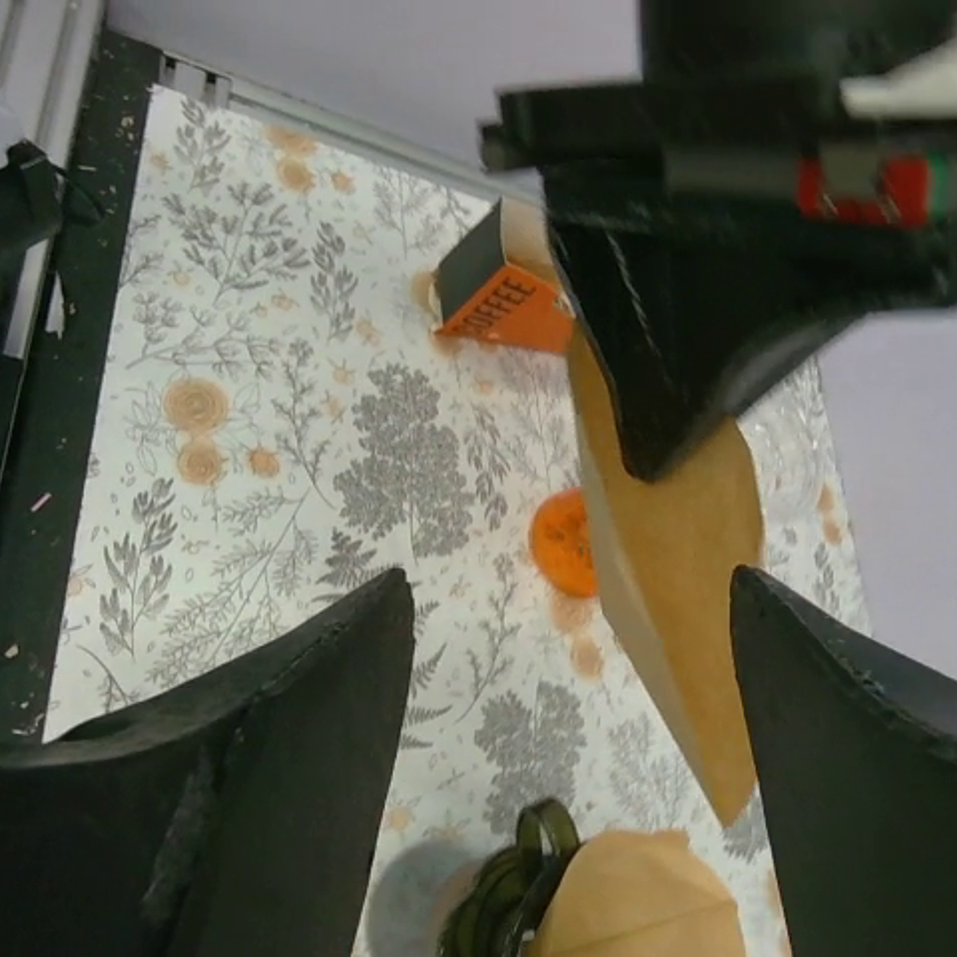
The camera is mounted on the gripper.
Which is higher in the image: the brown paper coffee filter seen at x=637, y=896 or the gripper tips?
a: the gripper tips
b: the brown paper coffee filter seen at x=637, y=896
a
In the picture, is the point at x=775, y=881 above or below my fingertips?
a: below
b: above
a
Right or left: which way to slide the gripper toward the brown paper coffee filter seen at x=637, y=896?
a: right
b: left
a
